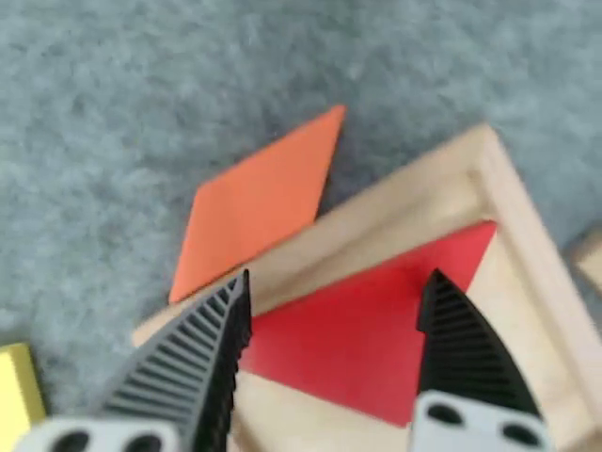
How much distance separates the camera from the orange parallelogram at x=259, y=201? Reply in plain English. I'd say 12.0 cm.
what is distance of point x=143, y=396 to the camera
Reply in plain English. Roughly 8.2 cm.
From the orange parallelogram at x=259, y=201, how far is the red triangle at x=367, y=325? Reply in plain English. Close to 4.8 cm.
